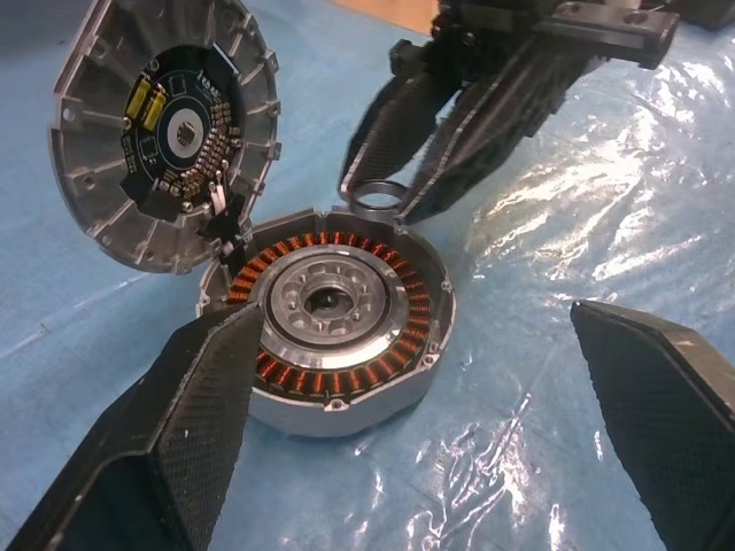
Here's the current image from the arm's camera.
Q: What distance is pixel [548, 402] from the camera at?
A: 16.8 centimeters.
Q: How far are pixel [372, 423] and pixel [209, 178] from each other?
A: 10.4 centimeters.
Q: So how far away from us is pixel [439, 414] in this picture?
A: 16.3 centimeters.
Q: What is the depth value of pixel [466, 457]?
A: 15.3 centimeters.
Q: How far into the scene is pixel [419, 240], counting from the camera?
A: 18.4 centimeters.
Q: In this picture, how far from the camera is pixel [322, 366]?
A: 15.1 centimeters.
